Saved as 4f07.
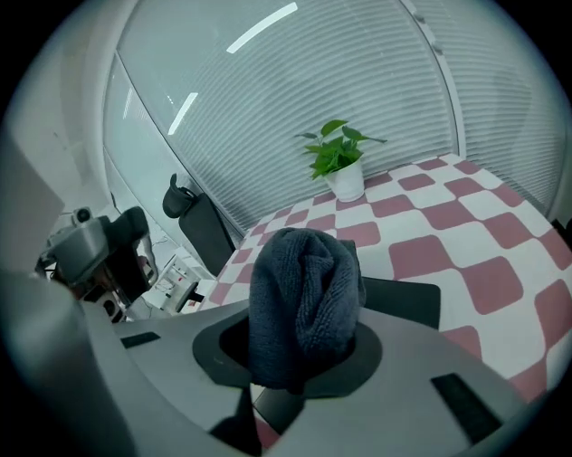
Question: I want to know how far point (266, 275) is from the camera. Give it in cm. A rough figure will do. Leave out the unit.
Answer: 7

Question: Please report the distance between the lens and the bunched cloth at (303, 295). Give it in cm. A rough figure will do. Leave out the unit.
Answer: 6

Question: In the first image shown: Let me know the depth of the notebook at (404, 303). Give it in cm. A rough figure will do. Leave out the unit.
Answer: 11

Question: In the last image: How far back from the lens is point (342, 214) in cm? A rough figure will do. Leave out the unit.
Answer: 32

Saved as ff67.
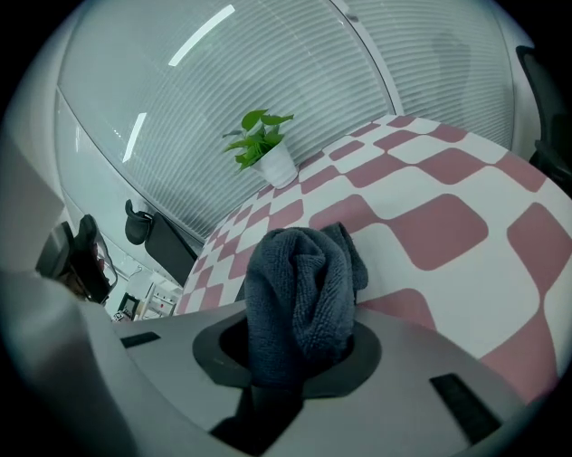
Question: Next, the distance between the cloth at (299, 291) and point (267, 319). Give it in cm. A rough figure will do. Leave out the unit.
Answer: 2

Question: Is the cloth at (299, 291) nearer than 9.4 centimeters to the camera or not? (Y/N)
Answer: Y

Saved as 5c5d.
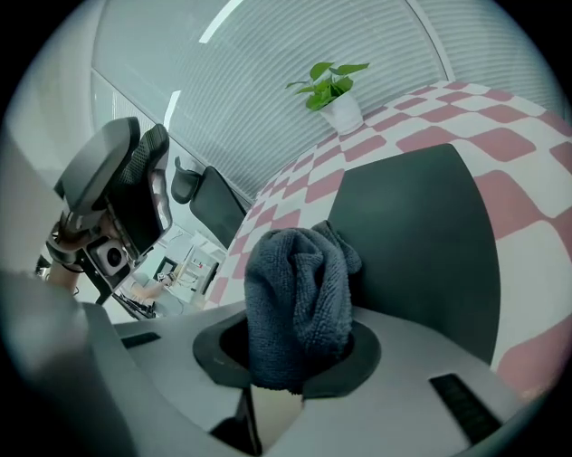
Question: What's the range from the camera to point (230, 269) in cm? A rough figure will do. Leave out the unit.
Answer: 32

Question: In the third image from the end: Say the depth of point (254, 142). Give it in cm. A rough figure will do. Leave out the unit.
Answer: 46

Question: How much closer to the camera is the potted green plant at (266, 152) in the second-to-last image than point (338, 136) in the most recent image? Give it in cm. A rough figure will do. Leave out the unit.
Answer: 6

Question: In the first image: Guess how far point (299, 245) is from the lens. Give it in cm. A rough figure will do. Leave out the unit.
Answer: 7

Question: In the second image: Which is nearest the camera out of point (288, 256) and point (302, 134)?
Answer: point (288, 256)

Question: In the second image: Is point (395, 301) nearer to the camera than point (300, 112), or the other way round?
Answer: point (395, 301)

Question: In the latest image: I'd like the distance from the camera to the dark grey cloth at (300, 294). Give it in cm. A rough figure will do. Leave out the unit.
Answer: 7

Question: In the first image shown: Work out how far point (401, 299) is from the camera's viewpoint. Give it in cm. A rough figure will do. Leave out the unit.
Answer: 12

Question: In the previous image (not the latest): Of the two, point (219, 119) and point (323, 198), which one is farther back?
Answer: point (219, 119)

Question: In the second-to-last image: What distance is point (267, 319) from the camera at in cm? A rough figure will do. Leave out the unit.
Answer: 6

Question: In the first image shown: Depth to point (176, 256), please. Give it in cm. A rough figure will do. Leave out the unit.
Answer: 132

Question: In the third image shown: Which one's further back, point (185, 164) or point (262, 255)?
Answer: point (185, 164)

